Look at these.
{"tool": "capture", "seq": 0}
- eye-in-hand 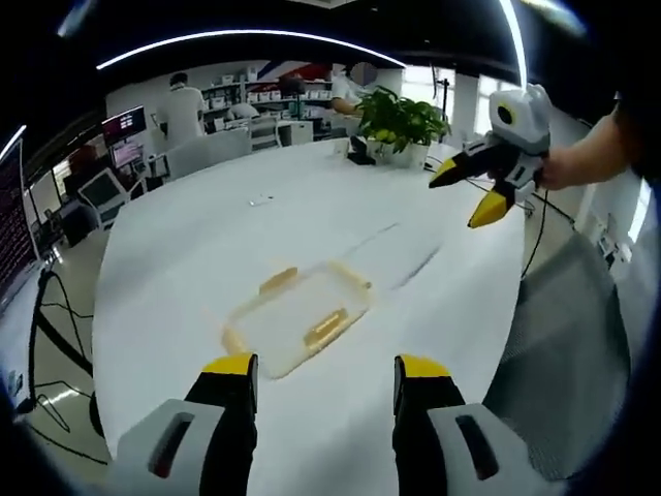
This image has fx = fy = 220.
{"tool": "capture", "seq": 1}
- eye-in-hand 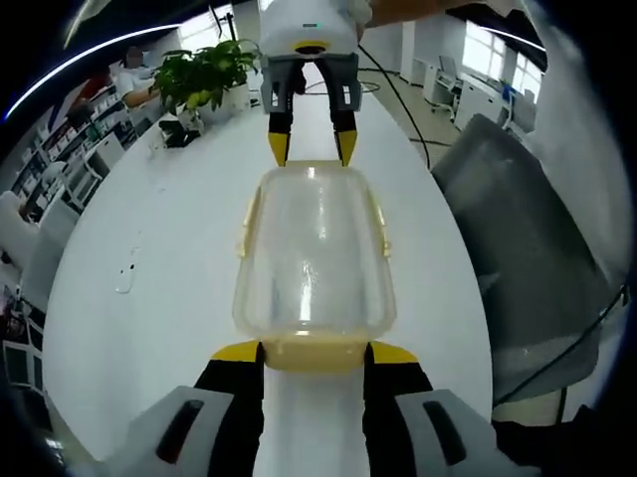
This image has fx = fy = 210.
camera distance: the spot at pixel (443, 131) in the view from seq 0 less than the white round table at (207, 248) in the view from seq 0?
no
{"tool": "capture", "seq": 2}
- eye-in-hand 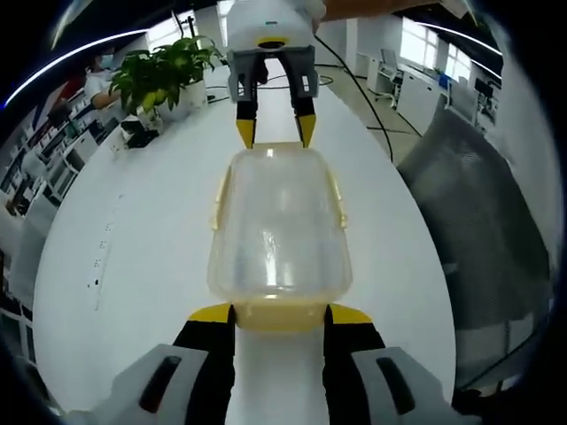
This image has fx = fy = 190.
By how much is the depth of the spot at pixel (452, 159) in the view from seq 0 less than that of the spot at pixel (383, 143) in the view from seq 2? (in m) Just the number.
1.488
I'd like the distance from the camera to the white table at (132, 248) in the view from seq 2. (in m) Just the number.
0.246
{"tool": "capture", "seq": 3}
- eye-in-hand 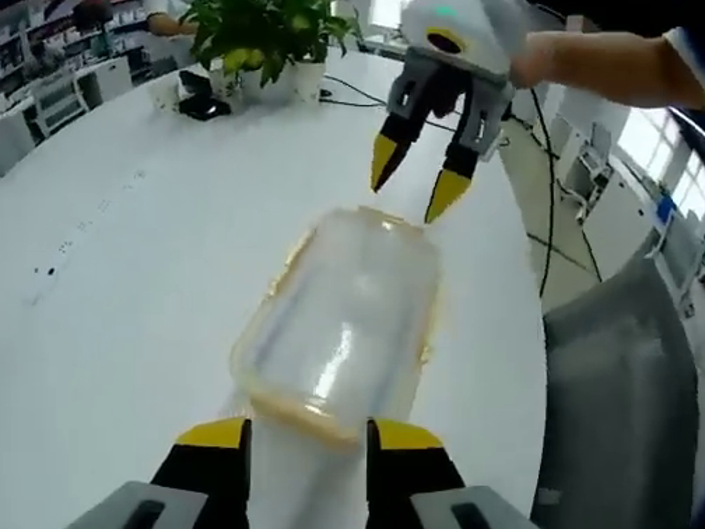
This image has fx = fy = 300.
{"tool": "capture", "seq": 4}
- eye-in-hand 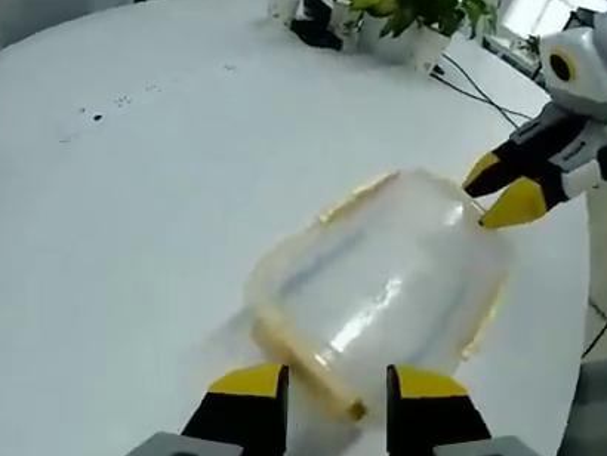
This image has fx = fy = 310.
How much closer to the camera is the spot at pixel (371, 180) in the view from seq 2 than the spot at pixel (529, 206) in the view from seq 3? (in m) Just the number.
2.012
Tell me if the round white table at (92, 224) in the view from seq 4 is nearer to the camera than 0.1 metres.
no
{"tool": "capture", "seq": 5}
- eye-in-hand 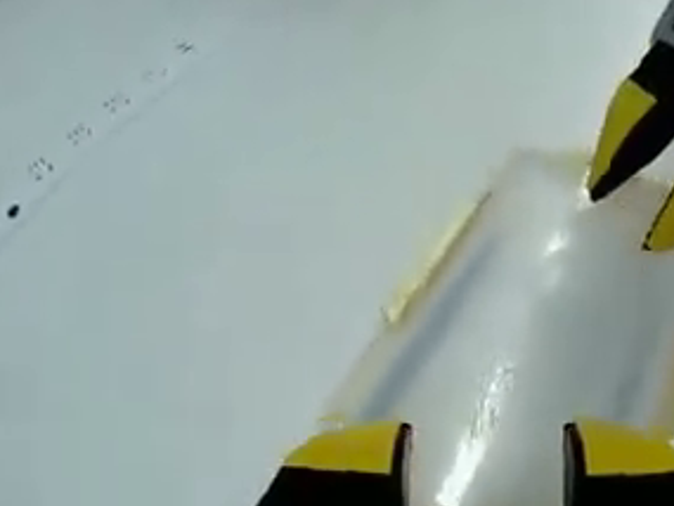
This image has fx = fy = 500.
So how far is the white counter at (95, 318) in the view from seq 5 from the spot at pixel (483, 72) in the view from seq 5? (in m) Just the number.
0.329
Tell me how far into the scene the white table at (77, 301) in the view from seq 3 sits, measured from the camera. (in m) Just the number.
0.207
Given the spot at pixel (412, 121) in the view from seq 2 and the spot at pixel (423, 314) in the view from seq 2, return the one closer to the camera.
spot at pixel (423, 314) in the view from seq 2
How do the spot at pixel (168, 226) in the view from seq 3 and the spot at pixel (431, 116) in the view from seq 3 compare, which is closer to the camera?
spot at pixel (168, 226) in the view from seq 3
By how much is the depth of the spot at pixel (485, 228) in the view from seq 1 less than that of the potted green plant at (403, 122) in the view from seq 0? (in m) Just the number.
0.376
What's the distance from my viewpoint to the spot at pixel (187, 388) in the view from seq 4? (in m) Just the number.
0.164
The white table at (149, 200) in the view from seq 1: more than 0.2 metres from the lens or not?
yes
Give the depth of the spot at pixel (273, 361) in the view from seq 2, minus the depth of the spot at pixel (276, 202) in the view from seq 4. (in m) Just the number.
-0.112
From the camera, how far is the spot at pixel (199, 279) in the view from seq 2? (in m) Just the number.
0.217
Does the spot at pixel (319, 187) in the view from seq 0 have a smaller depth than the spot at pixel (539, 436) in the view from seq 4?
no
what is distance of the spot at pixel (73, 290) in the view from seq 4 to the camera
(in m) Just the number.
0.179
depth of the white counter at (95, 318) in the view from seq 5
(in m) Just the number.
0.263
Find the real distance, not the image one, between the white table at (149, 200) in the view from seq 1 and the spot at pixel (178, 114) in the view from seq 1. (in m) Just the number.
0.384
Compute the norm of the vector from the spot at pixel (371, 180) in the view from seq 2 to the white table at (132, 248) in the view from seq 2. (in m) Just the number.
0.433
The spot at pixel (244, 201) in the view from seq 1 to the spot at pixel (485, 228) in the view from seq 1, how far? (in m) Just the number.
0.445
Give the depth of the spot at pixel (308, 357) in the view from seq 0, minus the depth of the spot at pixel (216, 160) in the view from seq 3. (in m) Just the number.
-0.177
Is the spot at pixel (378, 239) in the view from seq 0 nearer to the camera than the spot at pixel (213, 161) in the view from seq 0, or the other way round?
spot at pixel (378, 239) in the view from seq 0
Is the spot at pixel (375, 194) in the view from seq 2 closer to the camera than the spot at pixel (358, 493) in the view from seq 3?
no
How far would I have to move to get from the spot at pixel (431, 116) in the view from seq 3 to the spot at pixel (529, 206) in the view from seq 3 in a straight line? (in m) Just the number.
2.119
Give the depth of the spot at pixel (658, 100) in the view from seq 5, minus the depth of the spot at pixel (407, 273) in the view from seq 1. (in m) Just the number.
-0.108
